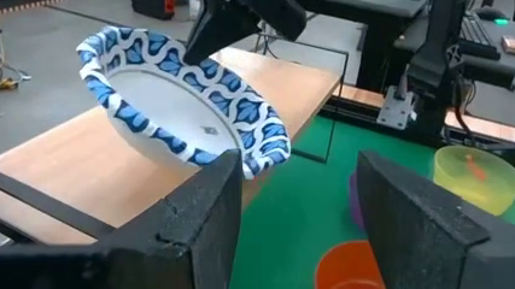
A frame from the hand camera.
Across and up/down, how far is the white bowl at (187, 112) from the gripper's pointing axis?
left 8.1 cm and down 7.8 cm
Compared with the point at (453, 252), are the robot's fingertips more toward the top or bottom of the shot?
top
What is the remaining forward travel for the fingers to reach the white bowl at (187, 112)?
approx. 23.2 cm
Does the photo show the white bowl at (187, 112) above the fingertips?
yes
